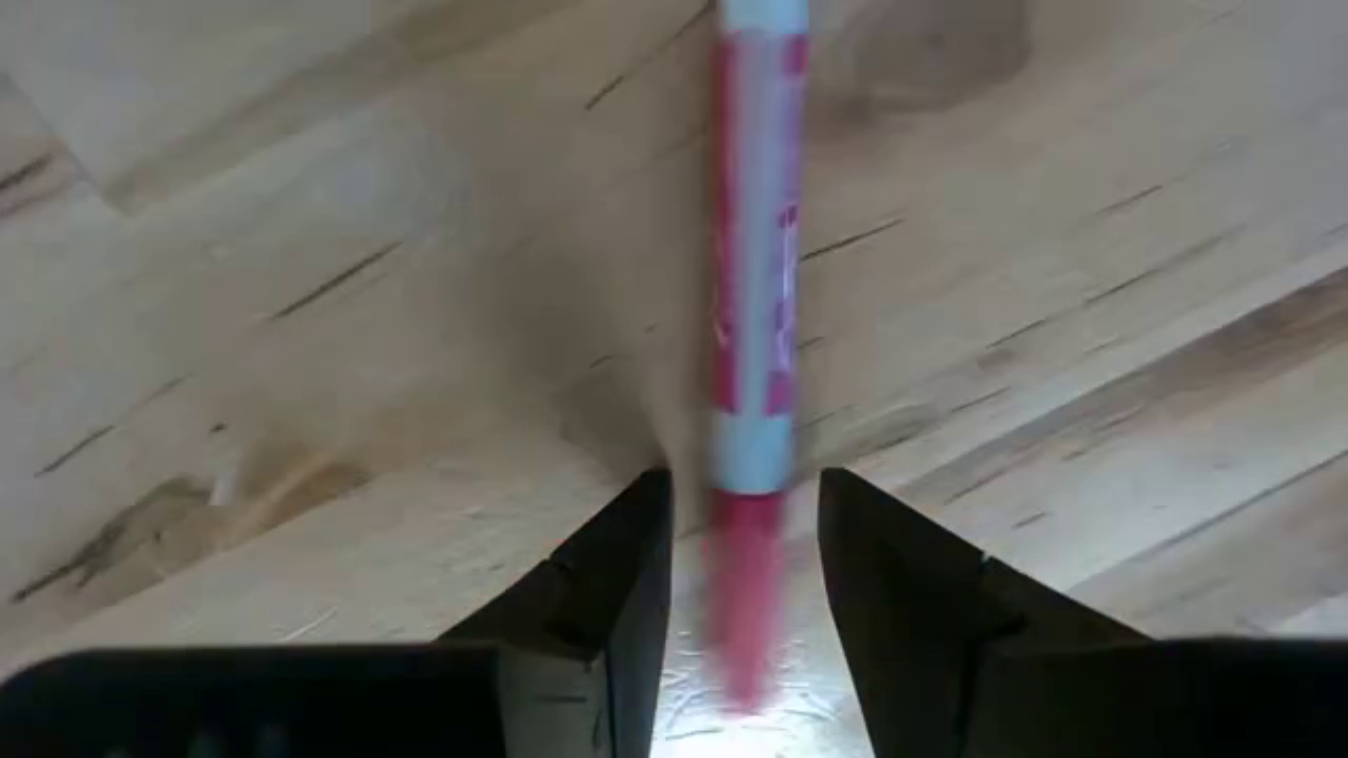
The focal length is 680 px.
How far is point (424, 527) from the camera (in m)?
0.11
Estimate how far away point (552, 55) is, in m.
0.09
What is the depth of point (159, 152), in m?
0.08
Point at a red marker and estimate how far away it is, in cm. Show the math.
Location: (752, 274)
Edges: (716, 355), (794, 356)
Span in pixels = sqrt((794 - 716)**2 + (356 - 355)**2) = 78 px
True span ~ 1.2 cm
Depth = focal length * true span / span in pixels = 680 * 1.2 / 78 = 10.5 cm
